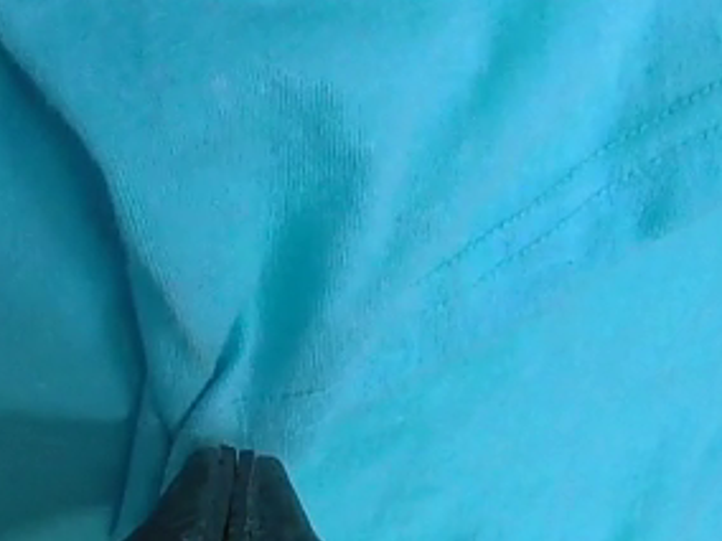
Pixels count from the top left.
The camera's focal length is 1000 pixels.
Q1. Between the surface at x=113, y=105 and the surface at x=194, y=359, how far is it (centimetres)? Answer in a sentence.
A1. I'd say 4 centimeters.

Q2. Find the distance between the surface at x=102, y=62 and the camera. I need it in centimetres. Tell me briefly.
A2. 11 centimeters or so.

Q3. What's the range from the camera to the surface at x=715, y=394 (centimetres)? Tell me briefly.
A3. 24 centimeters, roughly.

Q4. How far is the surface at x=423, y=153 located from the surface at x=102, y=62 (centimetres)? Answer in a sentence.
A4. That's roughly 5 centimeters.

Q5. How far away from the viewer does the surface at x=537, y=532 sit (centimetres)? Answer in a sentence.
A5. The camera is 21 centimeters from the surface at x=537, y=532.

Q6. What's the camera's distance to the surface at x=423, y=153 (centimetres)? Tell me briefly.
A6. Maybe 15 centimeters.

